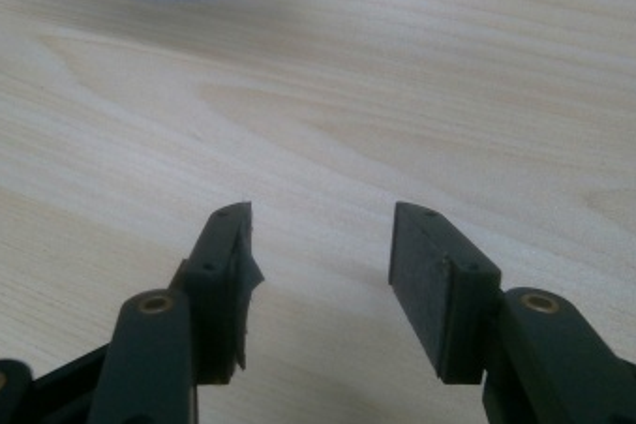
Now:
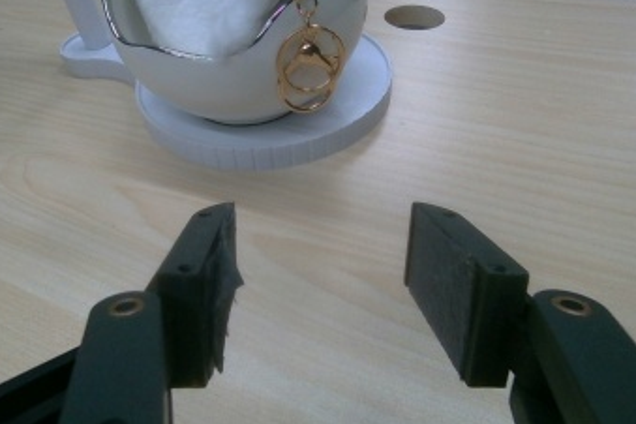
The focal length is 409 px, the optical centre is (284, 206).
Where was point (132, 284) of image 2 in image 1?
[71, 152]
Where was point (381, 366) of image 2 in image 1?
[337, 228]
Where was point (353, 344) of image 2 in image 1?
[308, 206]
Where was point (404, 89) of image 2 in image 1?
out of view
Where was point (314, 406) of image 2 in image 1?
[266, 269]
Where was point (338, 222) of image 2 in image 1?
[298, 63]
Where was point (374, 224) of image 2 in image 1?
[340, 63]
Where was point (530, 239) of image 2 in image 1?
[524, 73]
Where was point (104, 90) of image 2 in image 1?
out of view
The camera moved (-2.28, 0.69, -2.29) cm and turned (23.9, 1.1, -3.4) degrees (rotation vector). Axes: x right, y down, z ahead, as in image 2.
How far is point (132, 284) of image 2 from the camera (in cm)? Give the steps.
In image 1: (71, 152)
Lens distortion: small
Without the rotation = (71, 152) rotated by (-23.9, -1.1, 3.4) degrees = (53, 313)
Shift in x = 53 - 132 = -79 px
Pixels from centre = 53 - 284 = -231 px
Depth = (focal length × move right - pixels from centre × move ahead) / shift = (409 × (-2.28) - (-231) × (-2.29)) / (-79) = (-932.52 - 528.99) / (-79) = -1461.51 / (-79) = 18.5 cm
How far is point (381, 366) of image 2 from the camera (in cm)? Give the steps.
In image 1: (337, 228)
Lens distortion: small
Without the rotation = (337, 228) rotated by (-23.9, -1.1, 3.4) degrees = (328, 417)
Shift in x = 328 - 381 = -53 px
Pixels from centre = 328 - 284 = 44 px
Depth = (focal length × move right - pixels from centre × move ahead) / shift = (409 × (-2.28) - 44 × (-2.29)) / (-53) = (-932.52 - (-100.76)) / (-53) = -831.76 / (-53) = 15.7 cm
